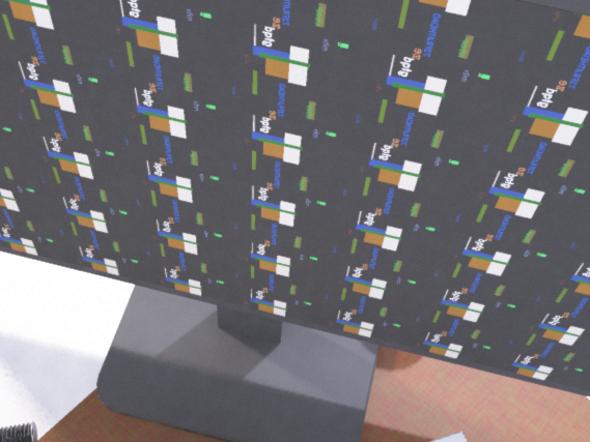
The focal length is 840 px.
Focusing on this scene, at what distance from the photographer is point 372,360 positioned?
2.324 feet

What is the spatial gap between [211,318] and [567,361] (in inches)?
11.63

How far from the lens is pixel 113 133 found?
0.50 meters

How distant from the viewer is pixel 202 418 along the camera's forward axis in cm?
67.4

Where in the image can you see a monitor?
(318,182)

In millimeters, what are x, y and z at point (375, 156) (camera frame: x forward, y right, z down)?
(455, 44, -35)

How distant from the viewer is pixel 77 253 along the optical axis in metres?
0.64

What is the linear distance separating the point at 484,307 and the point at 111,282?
1.132ft

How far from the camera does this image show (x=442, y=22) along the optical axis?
1.201 ft

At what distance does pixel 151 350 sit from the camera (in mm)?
704

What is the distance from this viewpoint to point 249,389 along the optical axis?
0.69 m

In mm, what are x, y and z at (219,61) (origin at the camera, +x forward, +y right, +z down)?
(423, -38, -80)

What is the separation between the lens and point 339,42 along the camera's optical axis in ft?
1.28

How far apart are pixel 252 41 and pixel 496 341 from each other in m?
0.30

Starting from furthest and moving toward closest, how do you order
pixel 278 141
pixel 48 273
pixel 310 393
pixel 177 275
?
pixel 48 273
pixel 310 393
pixel 177 275
pixel 278 141

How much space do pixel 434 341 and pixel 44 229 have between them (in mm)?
300

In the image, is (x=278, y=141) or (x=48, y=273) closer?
(x=278, y=141)

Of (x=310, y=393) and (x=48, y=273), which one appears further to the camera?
(x=48, y=273)
